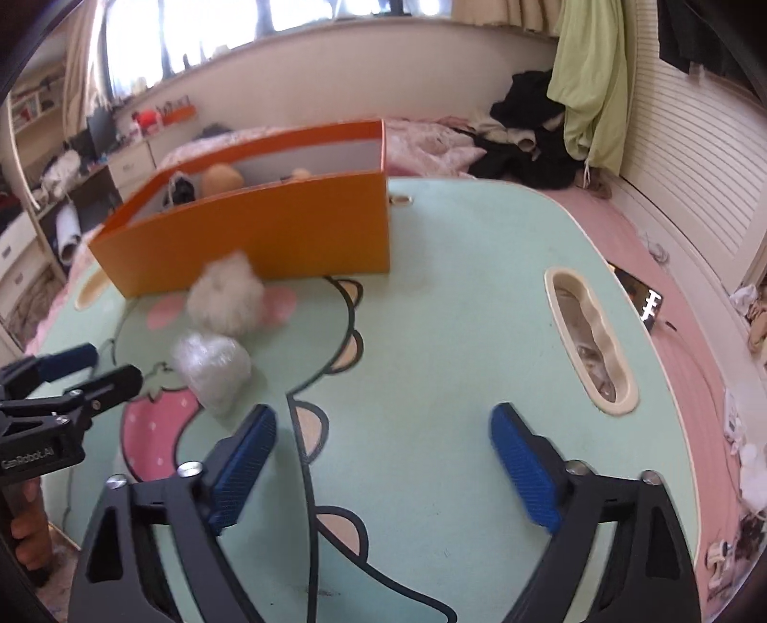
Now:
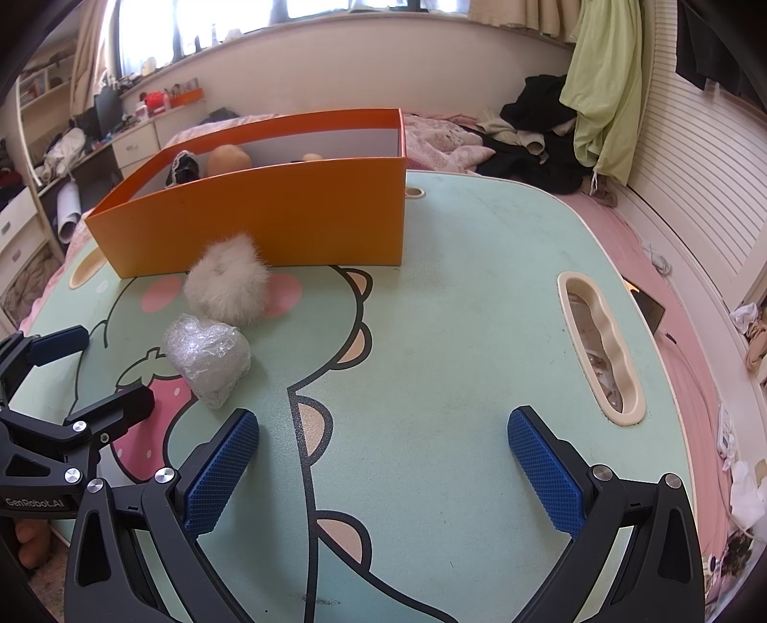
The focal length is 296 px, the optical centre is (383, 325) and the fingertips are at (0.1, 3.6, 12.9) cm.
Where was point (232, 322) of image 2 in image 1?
[232, 335]
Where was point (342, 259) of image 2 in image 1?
[333, 269]
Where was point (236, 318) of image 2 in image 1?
[236, 331]
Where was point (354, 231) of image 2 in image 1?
[341, 245]
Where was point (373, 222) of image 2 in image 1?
[358, 236]
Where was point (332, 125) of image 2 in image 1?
[318, 140]
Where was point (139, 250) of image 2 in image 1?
[141, 271]
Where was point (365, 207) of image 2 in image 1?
[348, 223]
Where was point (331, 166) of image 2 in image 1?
[316, 184]
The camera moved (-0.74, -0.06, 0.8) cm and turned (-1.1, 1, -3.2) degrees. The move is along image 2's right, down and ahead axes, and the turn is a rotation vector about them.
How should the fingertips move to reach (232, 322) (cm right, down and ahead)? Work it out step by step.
Match in image 1: (232, 335)
Lens distortion: small
With the camera's turn undone = (232, 335) rotated by (1.1, -1, 3.2) degrees = (225, 321)
Shift in x = 225 - 232 = -7 px, too small to triangulate
Depth ≈ 12.4 cm
Right of the camera ≈ -7.0 cm
Down from the camera ≈ -0.1 cm
From the fingertips = (right, down, depth) - fingertips = (-7.0, -0.1, 12.4) - (0.1, 3.6, 12.9) = (-7.1, -3.7, -0.5) cm
Between the fingers? no
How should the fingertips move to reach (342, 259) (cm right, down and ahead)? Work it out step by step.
Match in image 1: (333, 269)
Lens distortion: small
With the camera's turn undone = (333, 269) rotated by (1.1, -1, 3.2) degrees = (331, 260)
Shift in x = 331 - 342 = -11 px
Pixels from centre = 331 - 383 = -52 px
Depth = (focal length × move right - pixels from centre × move ahead) / shift = (296 × (-0.74) - (-52) × 0.8) / (-11) = (-219.04 - (-41.6)) / (-11) = -177.44 / (-11) = 16.1 cm
Right of the camera = (x - centre x) × depth / focal length = (342 - 383) × 16.1 / 296 = -2.2 cm
Down from the camera = (y - centre y) × depth / focal length = (259 - 325) × 16.1 / 296 = -3.6 cm
From the fingertips = (right, down, depth) - fingertips = (-2.2, -3.6, 16.1) - (0.1, 3.6, 12.9) = (-2.3, -7.2, 3.2) cm
Between the fingers? no
